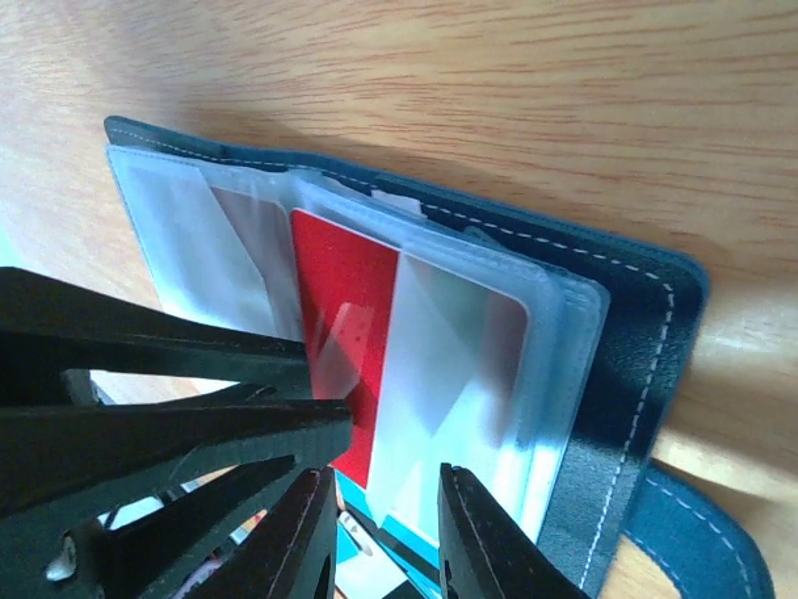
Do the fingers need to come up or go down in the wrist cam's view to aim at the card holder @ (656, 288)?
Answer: up
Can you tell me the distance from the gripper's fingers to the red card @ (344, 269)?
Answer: 0.045 m
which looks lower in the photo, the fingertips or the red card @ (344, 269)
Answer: the fingertips
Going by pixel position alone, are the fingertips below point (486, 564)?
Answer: no
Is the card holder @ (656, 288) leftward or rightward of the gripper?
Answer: right
